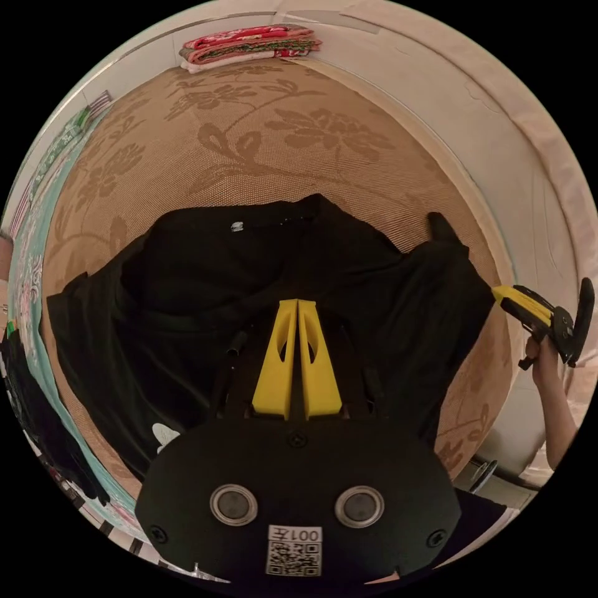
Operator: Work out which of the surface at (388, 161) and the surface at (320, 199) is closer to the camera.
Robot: I'd say the surface at (320, 199).
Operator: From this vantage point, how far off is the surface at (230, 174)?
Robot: Roughly 7 inches.
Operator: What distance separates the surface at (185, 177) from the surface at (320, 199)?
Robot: About 7 inches.
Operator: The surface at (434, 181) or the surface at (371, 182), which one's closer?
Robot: Pretty sure it's the surface at (371, 182).
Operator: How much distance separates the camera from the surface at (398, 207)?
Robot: 9 inches.
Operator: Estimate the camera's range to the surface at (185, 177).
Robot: Approximately 7 inches.
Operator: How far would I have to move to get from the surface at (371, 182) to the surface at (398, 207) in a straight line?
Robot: About 2 inches, straight-line.
